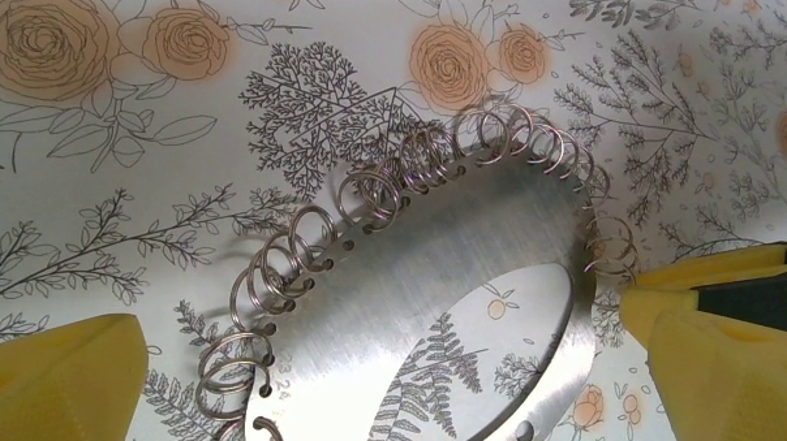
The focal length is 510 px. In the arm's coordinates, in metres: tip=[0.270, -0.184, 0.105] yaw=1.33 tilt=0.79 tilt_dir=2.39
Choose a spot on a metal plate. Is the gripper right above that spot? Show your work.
Metal plate: at (503, 217)
Where the gripper would land: (279, 302)
Gap right in the image ≈ 0.095 m
Gap up in the image ≈ 0.031 m
Image right, in the arm's axes = (cos(yaw), sin(yaw)) = (cos(1.33), sin(1.33)) = (0.238, 0.971)
Image up, in the arm's axes = (-sin(yaw), cos(yaw)) = (-0.971, 0.238)
Move = gap right × image right + gap up × image up = 0.095 × (0.238, 0.971) + 0.031 × (-0.971, 0.238) = (-0.007, 0.100) m
New position = tip + move = (0.270, -0.184) + (-0.007, 0.100) = (0.263, -0.084) m
Distance to move = √((-0.007)² + 0.100²) = 0.100 m
Lined up (within 0.02 m)? 0.100 ≥ 0.02, so no
